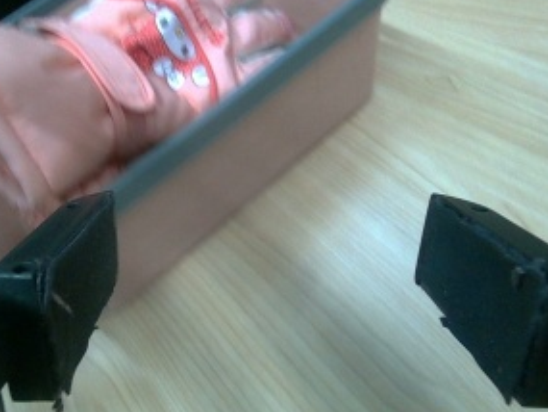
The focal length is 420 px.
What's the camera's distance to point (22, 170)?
Around 174 mm.
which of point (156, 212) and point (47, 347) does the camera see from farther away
The farther one is point (156, 212).
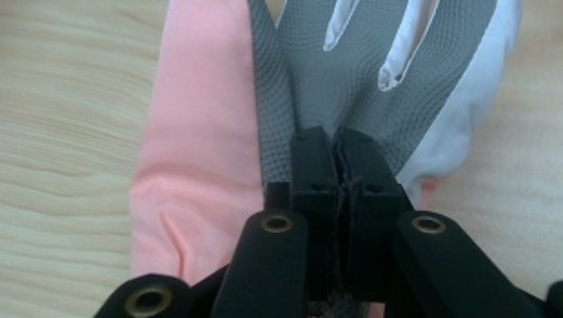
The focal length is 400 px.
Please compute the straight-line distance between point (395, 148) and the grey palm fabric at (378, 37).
Around 45 mm.
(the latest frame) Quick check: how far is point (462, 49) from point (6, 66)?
I'd say 237 mm.
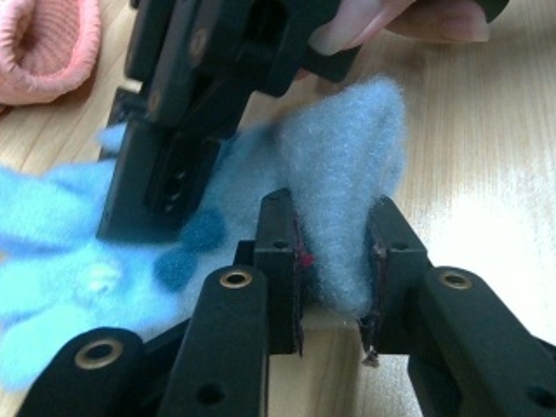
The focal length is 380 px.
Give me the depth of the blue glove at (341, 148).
It's about 90 mm away.
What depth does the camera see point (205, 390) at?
Looks like 48 mm.
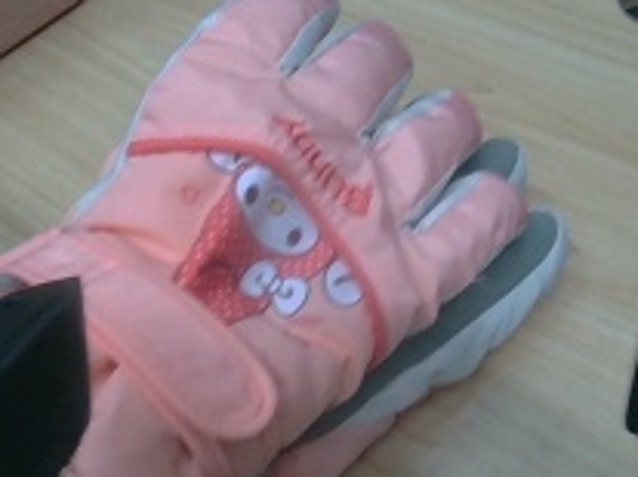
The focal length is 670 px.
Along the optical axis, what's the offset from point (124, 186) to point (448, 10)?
183 mm more distance.
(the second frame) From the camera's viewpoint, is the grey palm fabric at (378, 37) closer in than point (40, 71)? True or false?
True.
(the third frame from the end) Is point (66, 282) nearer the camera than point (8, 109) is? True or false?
True.
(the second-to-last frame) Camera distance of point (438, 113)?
About 146 mm from the camera.
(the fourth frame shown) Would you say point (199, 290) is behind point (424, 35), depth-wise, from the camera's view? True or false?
False.
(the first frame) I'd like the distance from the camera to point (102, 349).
That's 222 mm.
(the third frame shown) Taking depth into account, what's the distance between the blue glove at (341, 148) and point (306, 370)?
~62 mm
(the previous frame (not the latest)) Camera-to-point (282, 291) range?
Its depth is about 75 mm.
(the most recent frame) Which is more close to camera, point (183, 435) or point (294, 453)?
Point (183, 435) is closest.
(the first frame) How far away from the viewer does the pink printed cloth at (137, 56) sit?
I'd say 207 mm.
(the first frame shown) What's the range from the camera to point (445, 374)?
Somewhere near 193 mm.
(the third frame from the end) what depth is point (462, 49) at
Roughly 105 mm from the viewpoint.
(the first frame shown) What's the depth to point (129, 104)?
Around 193 mm.
